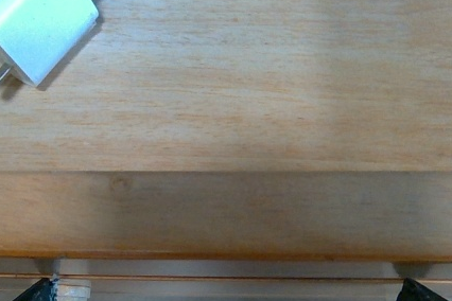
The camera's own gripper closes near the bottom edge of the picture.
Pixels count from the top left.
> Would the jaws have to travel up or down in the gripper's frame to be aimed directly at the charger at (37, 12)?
Move up.
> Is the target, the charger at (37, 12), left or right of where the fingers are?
Left for the charger at (37, 12).
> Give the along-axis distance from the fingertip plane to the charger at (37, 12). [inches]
Close to 4.0 inches.
